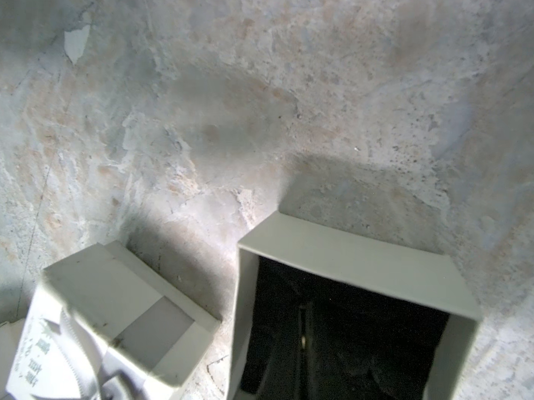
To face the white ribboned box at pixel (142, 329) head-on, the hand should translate 7 cm to the left and 2 cm down.
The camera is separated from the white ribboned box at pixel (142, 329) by 11 cm.
